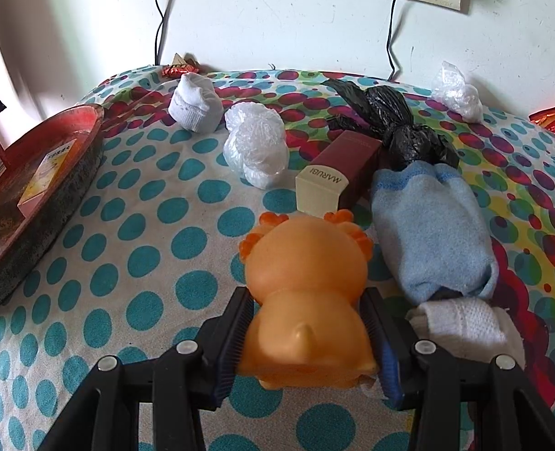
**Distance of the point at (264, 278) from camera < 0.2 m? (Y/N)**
Y

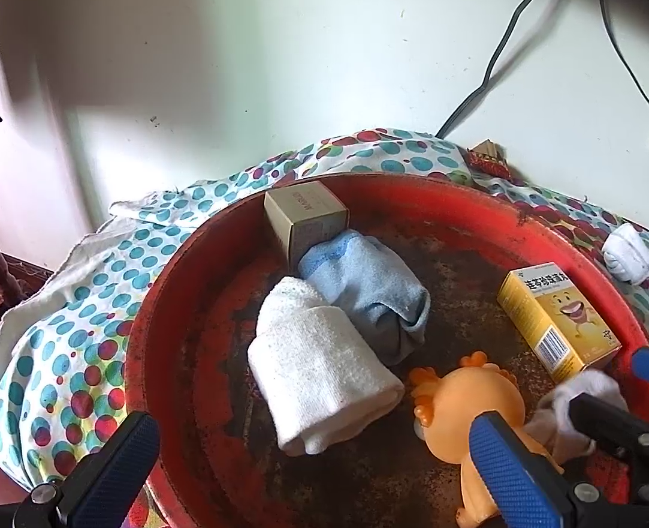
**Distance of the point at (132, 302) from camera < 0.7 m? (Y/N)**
Y

